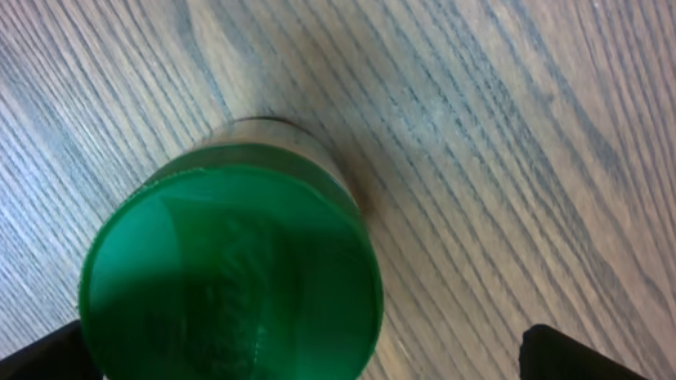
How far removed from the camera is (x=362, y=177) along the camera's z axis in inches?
6.73

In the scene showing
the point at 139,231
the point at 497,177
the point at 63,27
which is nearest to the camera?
the point at 139,231

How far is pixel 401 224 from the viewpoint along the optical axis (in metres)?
0.178

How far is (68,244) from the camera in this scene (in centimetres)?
16.9

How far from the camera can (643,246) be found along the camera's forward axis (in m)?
0.190

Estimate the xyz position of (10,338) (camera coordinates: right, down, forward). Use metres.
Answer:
(-0.145, 0.066, 0.178)

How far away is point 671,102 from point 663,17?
0.110ft

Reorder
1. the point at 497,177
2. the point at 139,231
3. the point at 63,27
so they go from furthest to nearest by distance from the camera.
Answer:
1. the point at 497,177
2. the point at 63,27
3. the point at 139,231

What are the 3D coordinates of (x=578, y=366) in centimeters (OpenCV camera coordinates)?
(4.4, 3.2, 7.7)

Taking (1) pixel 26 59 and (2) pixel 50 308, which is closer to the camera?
(1) pixel 26 59

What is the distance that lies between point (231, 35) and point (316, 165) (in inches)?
3.05

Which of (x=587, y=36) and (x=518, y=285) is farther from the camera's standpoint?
(x=518, y=285)

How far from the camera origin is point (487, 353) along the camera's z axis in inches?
7.81

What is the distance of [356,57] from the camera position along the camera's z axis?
0.520 feet

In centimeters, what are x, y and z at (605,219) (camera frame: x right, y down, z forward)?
(11.6, 1.3, 18.5)

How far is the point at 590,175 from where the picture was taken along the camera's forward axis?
0.179 m

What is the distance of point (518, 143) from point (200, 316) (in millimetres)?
141

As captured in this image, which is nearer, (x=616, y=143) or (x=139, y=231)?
(x=139, y=231)

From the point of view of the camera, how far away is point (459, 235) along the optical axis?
0.594 ft

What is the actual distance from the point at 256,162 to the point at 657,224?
0.189 meters

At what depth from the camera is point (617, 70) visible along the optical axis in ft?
0.550

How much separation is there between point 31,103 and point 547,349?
18.5cm

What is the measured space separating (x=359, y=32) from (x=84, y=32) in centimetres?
10.1
